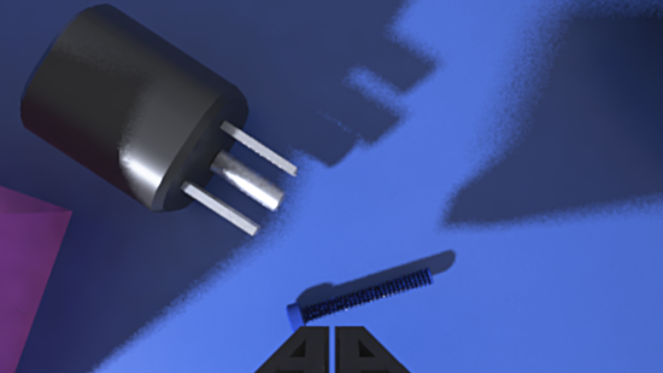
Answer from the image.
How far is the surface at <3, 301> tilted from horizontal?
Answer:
90°
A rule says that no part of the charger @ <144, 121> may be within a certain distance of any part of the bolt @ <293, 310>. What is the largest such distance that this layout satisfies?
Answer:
2 centimeters
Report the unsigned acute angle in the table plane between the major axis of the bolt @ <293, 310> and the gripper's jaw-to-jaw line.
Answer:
17°
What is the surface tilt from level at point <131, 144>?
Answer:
9°
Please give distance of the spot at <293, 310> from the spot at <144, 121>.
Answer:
5 centimeters
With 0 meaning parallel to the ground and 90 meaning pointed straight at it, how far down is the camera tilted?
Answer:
89°
